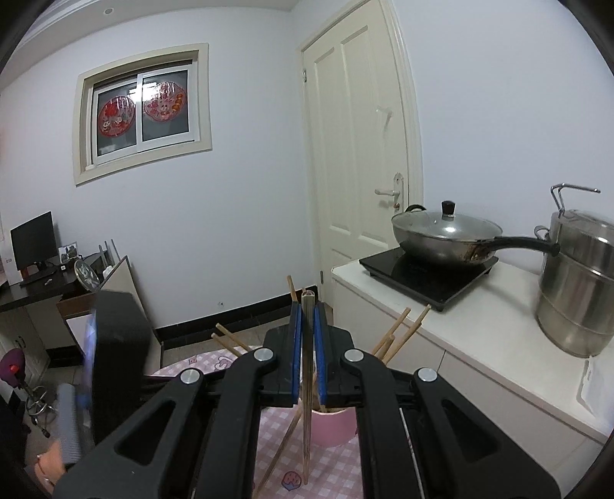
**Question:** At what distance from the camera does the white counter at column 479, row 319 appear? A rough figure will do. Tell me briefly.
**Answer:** Looking through the camera, the white counter at column 479, row 319 is about 0.38 meters away.

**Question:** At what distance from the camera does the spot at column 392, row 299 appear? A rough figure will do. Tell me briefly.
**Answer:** Looking through the camera, the spot at column 392, row 299 is about 0.50 meters away.

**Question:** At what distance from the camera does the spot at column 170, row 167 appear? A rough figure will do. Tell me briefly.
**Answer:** Looking through the camera, the spot at column 170, row 167 is about 1.28 meters away.

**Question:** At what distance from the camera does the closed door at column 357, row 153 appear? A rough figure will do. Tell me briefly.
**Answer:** Looking through the camera, the closed door at column 357, row 153 is about 1.16 meters away.

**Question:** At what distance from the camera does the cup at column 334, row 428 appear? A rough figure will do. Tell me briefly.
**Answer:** Looking through the camera, the cup at column 334, row 428 is about 0.23 meters away.

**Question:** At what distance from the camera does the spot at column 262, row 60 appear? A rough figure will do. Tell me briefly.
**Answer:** Looking through the camera, the spot at column 262, row 60 is about 1.30 meters away.

